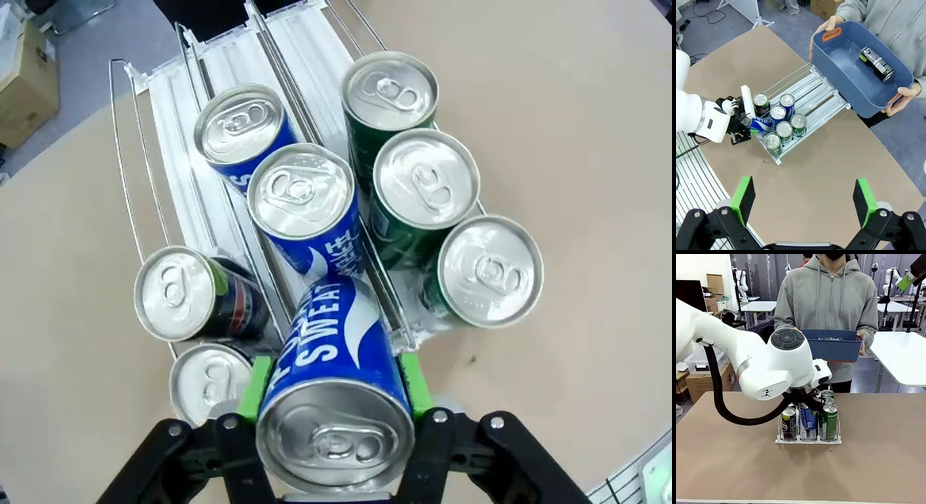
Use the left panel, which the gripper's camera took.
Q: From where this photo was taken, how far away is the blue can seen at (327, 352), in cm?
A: about 11.5 cm
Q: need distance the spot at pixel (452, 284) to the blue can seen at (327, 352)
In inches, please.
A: about 3.0 in
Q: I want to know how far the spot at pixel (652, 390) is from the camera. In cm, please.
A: about 26.5 cm
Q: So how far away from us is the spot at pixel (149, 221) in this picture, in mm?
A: about 336 mm
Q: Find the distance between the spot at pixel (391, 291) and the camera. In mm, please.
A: about 292 mm
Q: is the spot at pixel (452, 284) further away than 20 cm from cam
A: nope
